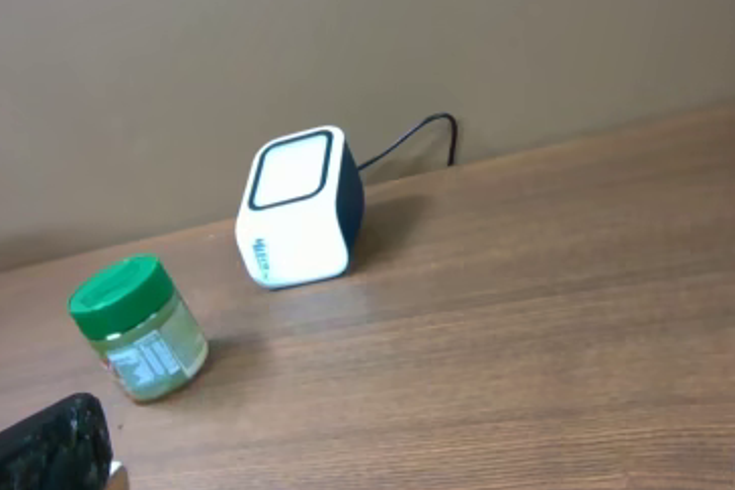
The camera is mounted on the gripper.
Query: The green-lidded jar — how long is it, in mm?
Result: 98 millimeters
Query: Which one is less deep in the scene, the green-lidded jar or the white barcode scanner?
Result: the green-lidded jar
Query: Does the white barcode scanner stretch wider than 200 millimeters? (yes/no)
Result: no
